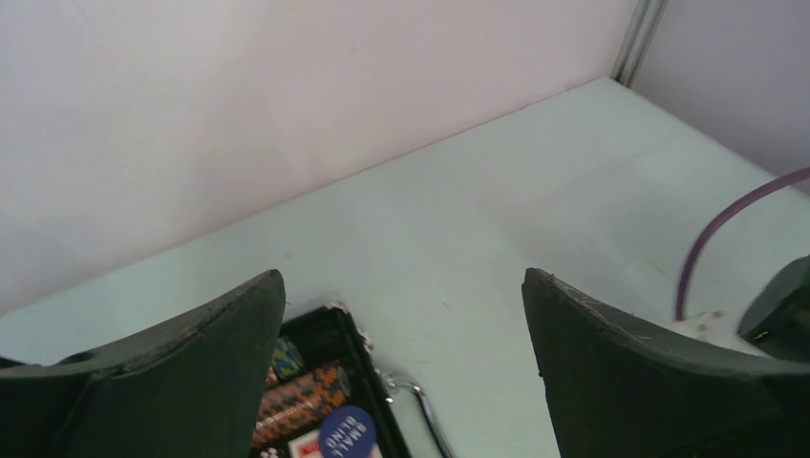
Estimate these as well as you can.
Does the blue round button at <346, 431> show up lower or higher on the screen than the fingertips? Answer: Lower.
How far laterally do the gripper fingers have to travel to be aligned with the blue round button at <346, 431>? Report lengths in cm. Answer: Left: 4.8 cm.
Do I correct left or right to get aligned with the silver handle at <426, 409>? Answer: Right.
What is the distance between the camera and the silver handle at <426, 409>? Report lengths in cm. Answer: 36.6 cm.
